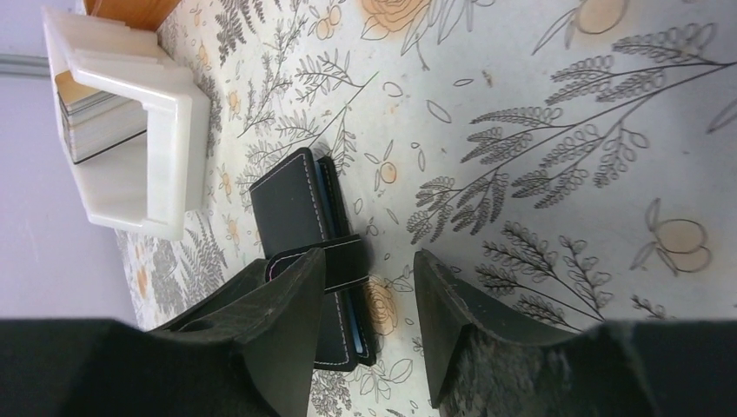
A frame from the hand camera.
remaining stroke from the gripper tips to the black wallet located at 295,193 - 4.3 centimeters
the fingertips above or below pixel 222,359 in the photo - above
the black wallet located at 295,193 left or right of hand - left
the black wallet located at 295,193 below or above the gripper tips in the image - above
